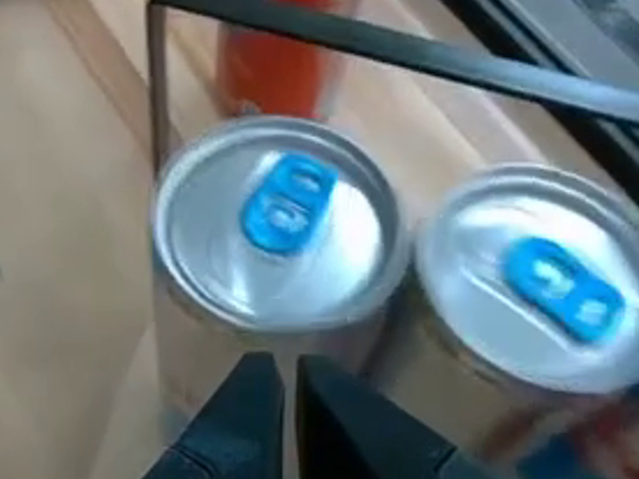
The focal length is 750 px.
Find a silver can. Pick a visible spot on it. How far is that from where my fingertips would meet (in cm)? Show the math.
Where the fingertips would meet: at (304, 392), depth ≈ 10.9 cm
Silver can: at (538, 327), depth ≈ 14.5 cm
Ahead = object depth - fingertip depth = 14.5 - 10.9 = 3.6 cm
Right of the fingertips ≈ 4.9 cm
Down from the fingertips ≈ -0.6 cm
Total distance = √(ahead² + right² + down²) = √(3.6² + 4.9² + (-0.6)²) = 6.1 cm
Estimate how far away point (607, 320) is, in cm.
14.6
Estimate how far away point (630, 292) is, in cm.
15.0
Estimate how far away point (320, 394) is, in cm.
8.9
